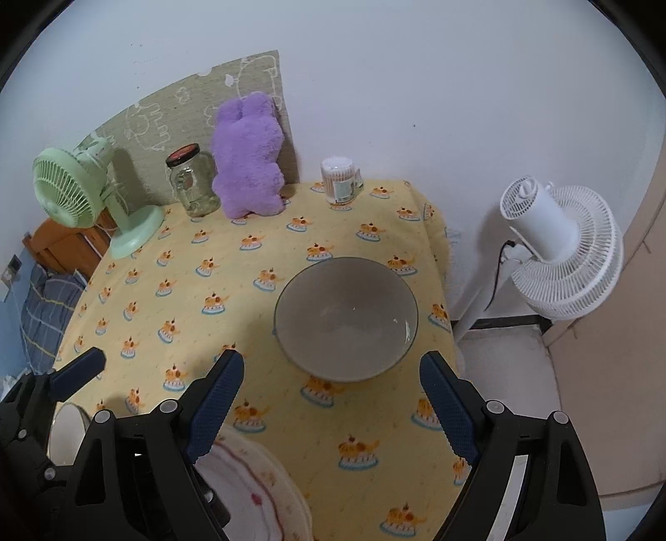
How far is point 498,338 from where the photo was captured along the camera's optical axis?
962 millimetres

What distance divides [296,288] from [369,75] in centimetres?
37.3

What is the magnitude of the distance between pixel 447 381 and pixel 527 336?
1.24 meters

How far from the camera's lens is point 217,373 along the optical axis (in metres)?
0.09

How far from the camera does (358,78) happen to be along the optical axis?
12.75 inches

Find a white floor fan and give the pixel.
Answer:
(558,253)

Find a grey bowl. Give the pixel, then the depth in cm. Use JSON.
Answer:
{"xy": [346, 317], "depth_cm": 26.5}

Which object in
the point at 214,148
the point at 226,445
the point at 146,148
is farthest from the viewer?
the point at 146,148

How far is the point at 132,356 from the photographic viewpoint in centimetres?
28.3

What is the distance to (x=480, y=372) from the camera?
0.89 metres

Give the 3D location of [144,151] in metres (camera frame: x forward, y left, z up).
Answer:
(0.412, 0.428, 0.307)

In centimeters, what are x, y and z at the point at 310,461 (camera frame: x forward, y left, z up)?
(20.3, 1.9, -16.8)

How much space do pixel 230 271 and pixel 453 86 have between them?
490mm

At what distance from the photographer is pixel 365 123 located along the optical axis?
39.3cm

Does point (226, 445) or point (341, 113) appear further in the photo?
point (341, 113)

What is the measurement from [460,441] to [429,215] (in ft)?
1.69

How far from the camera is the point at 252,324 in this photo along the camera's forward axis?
0.30 metres

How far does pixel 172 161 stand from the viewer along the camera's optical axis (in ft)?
1.18

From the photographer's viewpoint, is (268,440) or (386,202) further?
(386,202)
